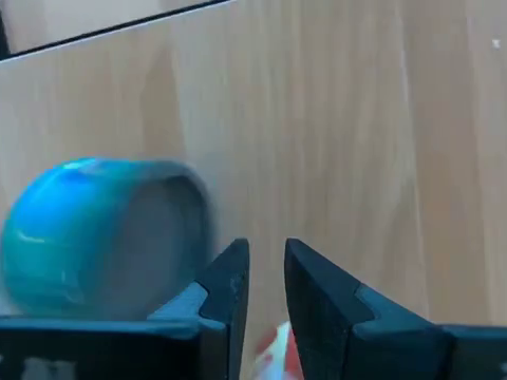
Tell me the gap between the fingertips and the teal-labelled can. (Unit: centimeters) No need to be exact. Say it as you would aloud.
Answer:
six centimetres
